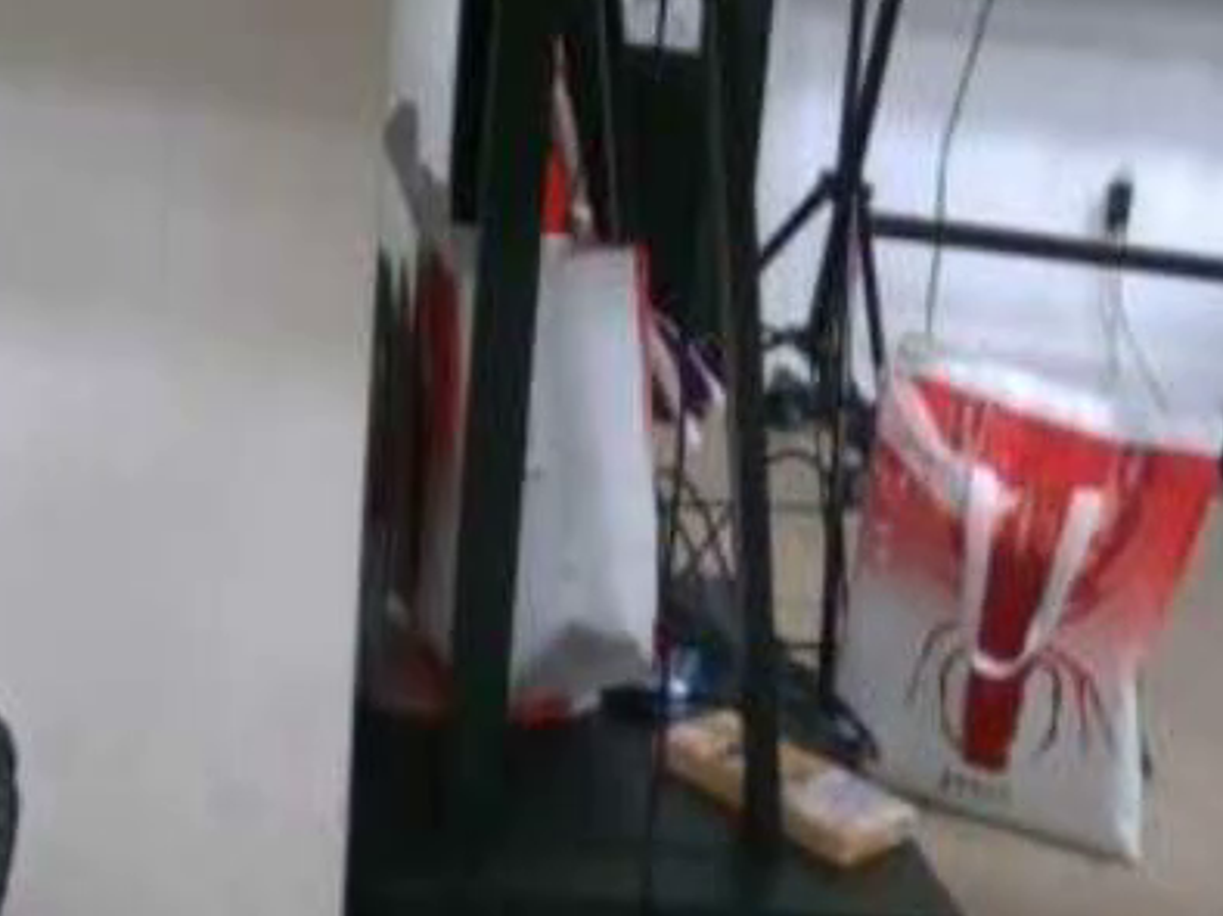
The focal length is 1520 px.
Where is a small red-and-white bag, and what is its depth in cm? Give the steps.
Position in the image: (1016, 631)
Edge pixels: (852, 563), (1161, 632)
Span in the image = √((1161 - 852)² + (632 - 563)²) = 317 px
Real span ≈ 26.8 cm
Depth = focal length · real span / span in the image = 1520 · 26.8 / 317 = 128.5 cm
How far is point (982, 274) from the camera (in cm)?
288.3
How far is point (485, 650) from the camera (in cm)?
99.9
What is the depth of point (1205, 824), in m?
1.472
